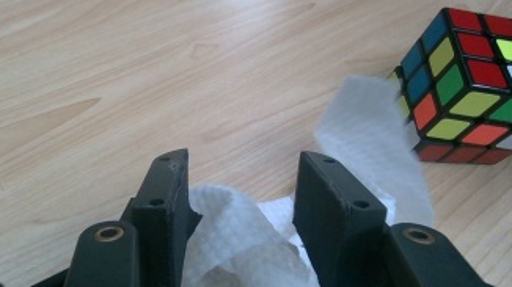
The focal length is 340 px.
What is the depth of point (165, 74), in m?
0.204
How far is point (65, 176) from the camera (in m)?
0.165
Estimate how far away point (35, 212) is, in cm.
15.5
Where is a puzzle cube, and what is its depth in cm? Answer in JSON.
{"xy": [470, 72], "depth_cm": 14.8}
